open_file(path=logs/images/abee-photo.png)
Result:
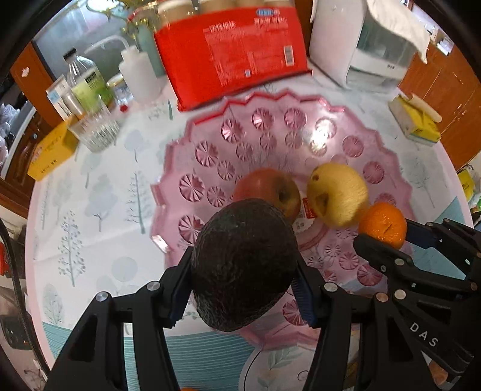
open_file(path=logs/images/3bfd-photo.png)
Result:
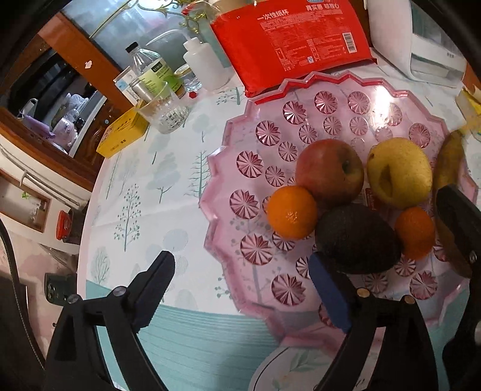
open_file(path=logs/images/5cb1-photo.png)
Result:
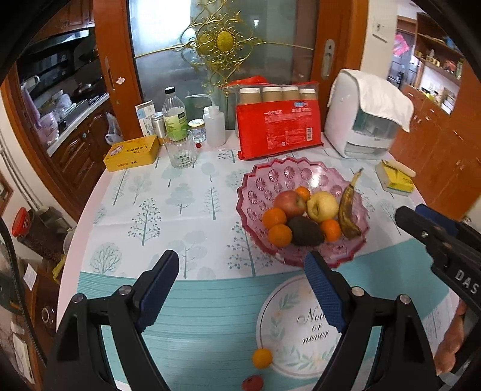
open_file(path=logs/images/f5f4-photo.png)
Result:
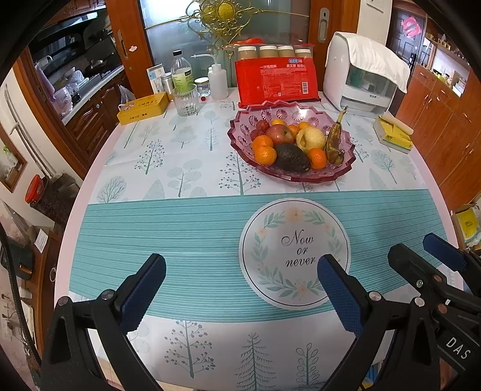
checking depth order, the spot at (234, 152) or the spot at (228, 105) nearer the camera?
spot at (234, 152)
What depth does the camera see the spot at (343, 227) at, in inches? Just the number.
12.4
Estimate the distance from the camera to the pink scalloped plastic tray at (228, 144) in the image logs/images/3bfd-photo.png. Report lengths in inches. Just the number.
6.9
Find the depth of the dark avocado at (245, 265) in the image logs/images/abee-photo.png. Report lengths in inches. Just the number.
3.0
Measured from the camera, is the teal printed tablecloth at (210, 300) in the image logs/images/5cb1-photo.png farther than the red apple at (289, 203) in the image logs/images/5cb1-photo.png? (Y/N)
N
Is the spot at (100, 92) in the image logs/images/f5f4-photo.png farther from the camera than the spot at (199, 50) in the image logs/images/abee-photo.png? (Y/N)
Y
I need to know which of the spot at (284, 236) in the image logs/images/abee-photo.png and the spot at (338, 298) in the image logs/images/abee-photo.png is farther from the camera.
spot at (284, 236) in the image logs/images/abee-photo.png
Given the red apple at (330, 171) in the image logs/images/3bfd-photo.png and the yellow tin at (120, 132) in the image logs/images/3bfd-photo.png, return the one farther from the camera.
yellow tin
